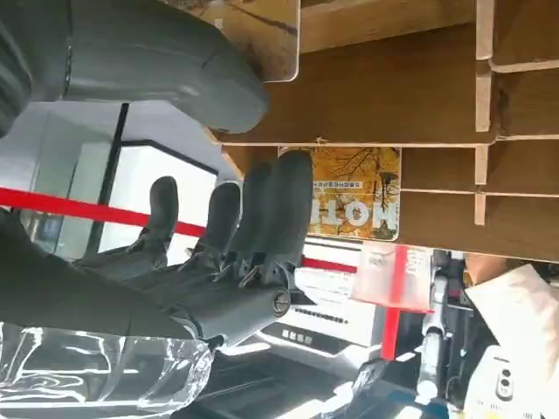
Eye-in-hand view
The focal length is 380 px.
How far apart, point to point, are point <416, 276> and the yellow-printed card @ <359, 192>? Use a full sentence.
Measured point to point, point <416, 276> and the yellow-printed card @ <359, 192> are 11.0 in apart.

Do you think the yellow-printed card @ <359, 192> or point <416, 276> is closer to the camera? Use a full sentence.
The nearer to the camera, of the yellow-printed card @ <359, 192> and point <416, 276>, is the yellow-printed card @ <359, 192>.

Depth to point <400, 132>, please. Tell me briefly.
The z-distance from the camera to point <400, 132> is 5.1 in.

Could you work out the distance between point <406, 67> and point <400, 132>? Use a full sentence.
A string stretched from point <406, 67> to point <400, 132> would measure 0.9 in.

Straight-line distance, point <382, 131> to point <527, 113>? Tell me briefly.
distance from point <382, 131> to point <527, 113> is roughly 1.6 in

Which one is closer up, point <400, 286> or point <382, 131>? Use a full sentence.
Of point <400, 286> and point <382, 131>, the camera is closer to point <382, 131>.

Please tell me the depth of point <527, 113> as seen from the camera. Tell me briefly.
Point <527, 113> has a depth from the camera of 4.6 in.

